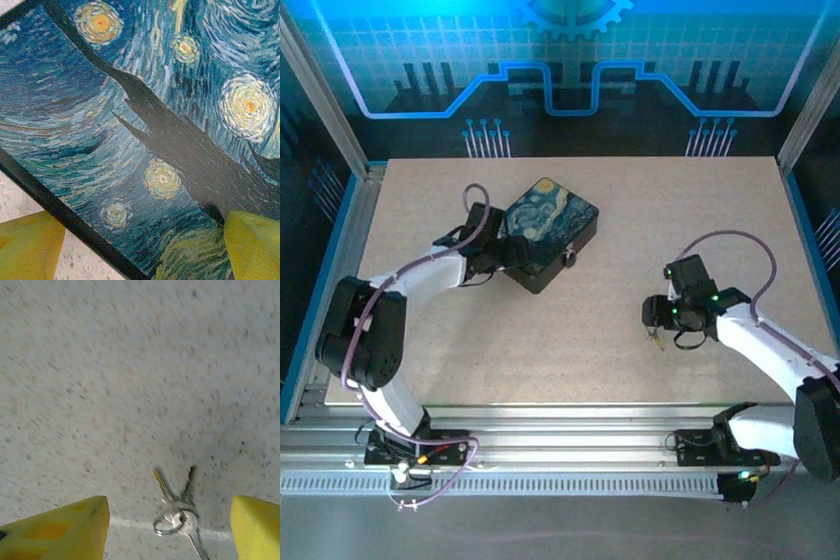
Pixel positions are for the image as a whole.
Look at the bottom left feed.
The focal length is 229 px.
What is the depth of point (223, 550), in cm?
14.7
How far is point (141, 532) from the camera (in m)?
0.160
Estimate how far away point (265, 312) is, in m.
0.137
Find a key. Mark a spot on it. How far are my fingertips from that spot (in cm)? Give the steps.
Where the fingertips would meet: at (169, 507), depth ≈ 9.3 cm
Key: at (176, 510), depth ≈ 15.3 cm
Ahead = object depth − fingertip depth = 15.3 − 9.3 = 6.0 cm
Right of the fingertips ≈ 0.6 cm
Down from the fingertips ≈ 2.5 cm
Straight-line distance = √(ahead² + right² + down²) = √(6.0² + 0.6² + 2.5²) = 6.5 cm
